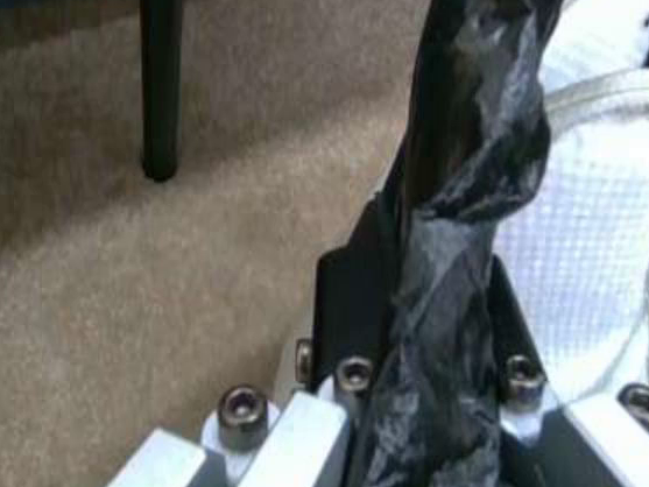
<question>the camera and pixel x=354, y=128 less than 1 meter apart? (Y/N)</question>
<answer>Y</answer>
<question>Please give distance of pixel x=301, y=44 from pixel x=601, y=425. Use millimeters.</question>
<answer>Around 490 millimeters.</answer>
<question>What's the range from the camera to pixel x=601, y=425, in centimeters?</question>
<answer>Depth: 8.1 centimeters.</answer>
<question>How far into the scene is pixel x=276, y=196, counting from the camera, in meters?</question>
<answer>0.475 meters or so.</answer>
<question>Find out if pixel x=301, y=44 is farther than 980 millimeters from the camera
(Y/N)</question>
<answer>N</answer>
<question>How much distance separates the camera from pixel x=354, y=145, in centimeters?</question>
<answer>51.7 centimeters from the camera.</answer>
